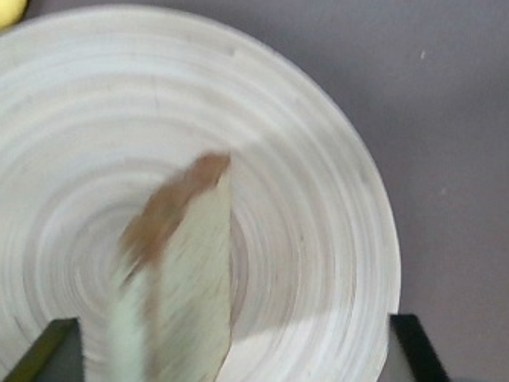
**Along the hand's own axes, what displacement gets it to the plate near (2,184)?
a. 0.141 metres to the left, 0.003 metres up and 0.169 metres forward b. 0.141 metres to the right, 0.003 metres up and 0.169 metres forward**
a

